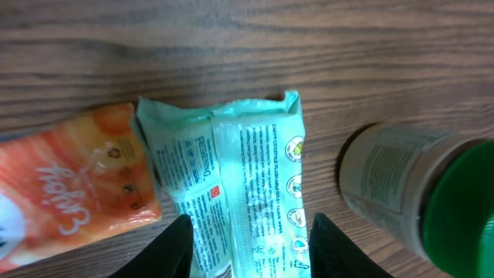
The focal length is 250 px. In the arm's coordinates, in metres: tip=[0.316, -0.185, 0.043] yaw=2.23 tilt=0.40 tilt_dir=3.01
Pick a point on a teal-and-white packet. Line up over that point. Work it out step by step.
Teal-and-white packet: at (225, 147)
Where the gripper would land: (226, 194)
Gap right in the image ≈ 0.000 m
Gap up in the image ≈ 0.024 m
Image right, in the arm's axes = (cos(yaw), sin(yaw)) = (cos(2.23), sin(2.23)) = (-0.612, 0.790)
Image up, in the arm's axes = (-sin(yaw), cos(yaw)) = (-0.790, -0.612)
Move = gap right × image right + gap up × image up = 0.000 × (-0.612, 0.790) + 0.024 × (-0.790, -0.612) = (-0.019, -0.015) m
New position = tip + move = (0.316, -0.185) + (-0.019, -0.015) = (0.297, -0.200) m
Distance to move = √((-0.019)² + (-0.015)²) = 0.024 m
Already lined up (within 0.02 m)? 0.024 ≥ 0.02, so no
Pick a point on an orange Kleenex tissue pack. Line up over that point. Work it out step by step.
Orange Kleenex tissue pack: at (79, 196)
Where the gripper would land: (226, 194)
Gap right in the image ≈ -0.065 m
Gap up in the image ≈ 0.006 m
Image right, in the arm's axes = (cos(yaw), sin(yaw)) = (cos(2.23), sin(2.23)) = (-0.612, 0.790)
Image up, in the arm's axes = (-sin(yaw), cos(yaw)) = (-0.790, -0.612)
Move = gap right × image right + gap up × image up = -0.065 × (-0.612, 0.790) + 0.006 × (-0.790, -0.612) = (0.035, -0.055) m
New position = tip + move = (0.316, -0.185) + (0.035, -0.055) = (0.351, -0.240) m
Distance to move = √(0.035² + (-0.055)²) = 0.065 m
Already lined up (within 0.02 m)? 0.065 ≥ 0.02, so no
